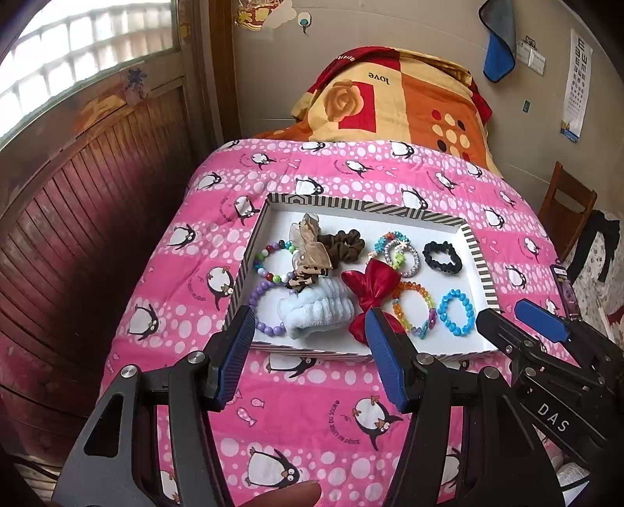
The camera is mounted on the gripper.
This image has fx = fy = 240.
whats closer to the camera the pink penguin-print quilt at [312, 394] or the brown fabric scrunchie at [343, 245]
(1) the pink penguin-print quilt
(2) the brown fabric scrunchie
(1)

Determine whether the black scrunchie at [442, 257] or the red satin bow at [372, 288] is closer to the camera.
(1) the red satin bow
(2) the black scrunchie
(1)

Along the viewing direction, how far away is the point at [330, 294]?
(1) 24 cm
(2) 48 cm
(1)

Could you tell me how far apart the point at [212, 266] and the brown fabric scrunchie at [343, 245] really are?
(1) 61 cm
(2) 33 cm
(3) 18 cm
(3)

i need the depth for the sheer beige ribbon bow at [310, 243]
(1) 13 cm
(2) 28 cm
(2)

